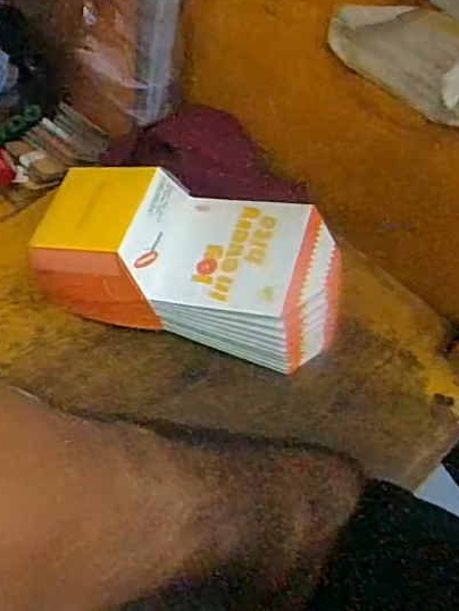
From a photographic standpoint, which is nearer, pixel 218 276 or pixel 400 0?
pixel 400 0

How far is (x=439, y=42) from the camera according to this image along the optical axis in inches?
17.54

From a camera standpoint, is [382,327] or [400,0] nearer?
[400,0]

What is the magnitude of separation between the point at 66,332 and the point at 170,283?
0.377ft

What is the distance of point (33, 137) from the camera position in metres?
0.637

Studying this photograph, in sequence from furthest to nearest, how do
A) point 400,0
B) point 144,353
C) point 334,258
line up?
point 144,353, point 334,258, point 400,0

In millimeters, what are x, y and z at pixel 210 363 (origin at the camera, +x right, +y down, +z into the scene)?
(-16, 49, 565)

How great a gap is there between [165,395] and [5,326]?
151 millimetres

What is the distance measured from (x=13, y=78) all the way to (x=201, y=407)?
34.8cm

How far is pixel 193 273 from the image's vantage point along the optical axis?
0.521 metres

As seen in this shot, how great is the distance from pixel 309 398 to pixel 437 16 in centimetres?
31.3

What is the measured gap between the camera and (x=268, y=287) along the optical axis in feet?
1.627

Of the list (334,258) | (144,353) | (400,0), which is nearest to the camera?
(400,0)

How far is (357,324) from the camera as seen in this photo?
1.955 ft

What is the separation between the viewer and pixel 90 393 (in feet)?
1.800

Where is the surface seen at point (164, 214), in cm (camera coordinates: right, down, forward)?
(-5.3, -7.4, 53.4)

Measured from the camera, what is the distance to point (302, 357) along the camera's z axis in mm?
558

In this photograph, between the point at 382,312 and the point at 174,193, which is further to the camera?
the point at 382,312

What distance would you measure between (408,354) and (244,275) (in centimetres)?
17.3

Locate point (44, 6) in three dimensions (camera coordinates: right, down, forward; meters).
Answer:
(-0.171, -0.278, 0.593)

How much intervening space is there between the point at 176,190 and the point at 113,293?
10.2cm

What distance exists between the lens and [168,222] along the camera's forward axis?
0.537 m

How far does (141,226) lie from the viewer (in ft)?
1.687
